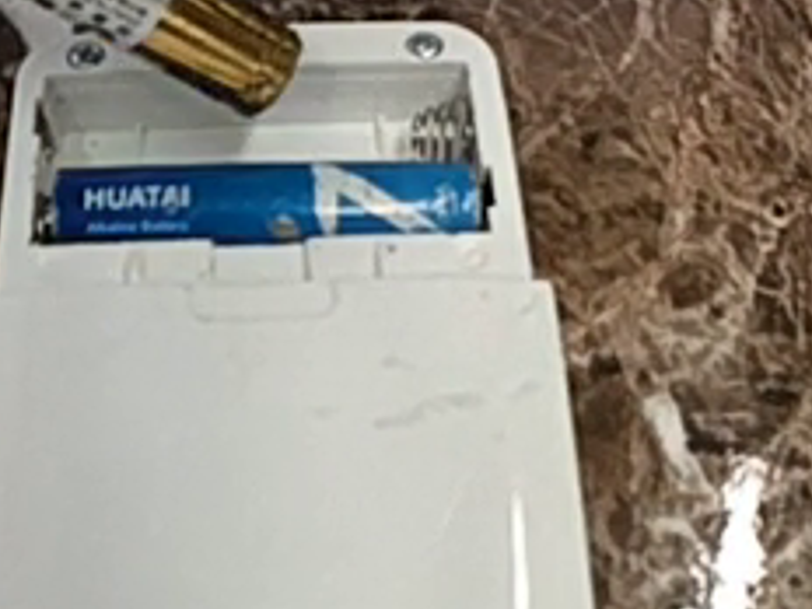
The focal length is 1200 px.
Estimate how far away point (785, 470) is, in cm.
11.7
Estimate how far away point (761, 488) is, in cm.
11.6
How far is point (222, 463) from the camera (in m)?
0.101
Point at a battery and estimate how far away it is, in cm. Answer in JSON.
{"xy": [204, 201], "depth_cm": 11.6}
